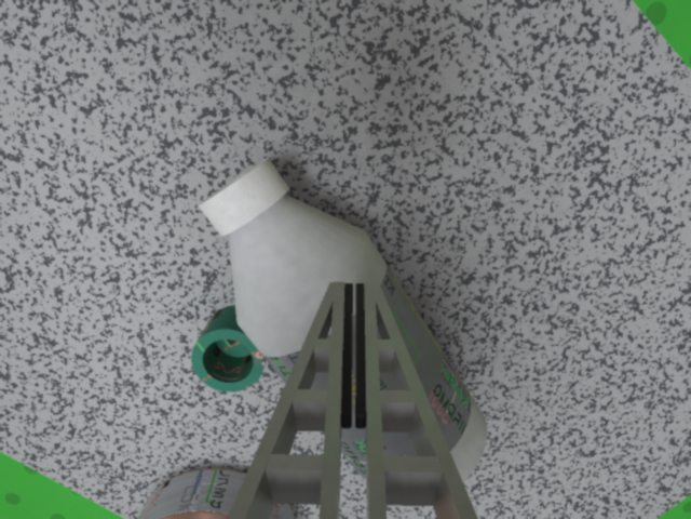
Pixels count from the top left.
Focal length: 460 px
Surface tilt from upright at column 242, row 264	44°
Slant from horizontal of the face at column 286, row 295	31°
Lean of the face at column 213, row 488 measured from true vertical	0°
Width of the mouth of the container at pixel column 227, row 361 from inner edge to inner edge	2.1 cm
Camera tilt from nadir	20°
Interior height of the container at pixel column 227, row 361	2.0 cm
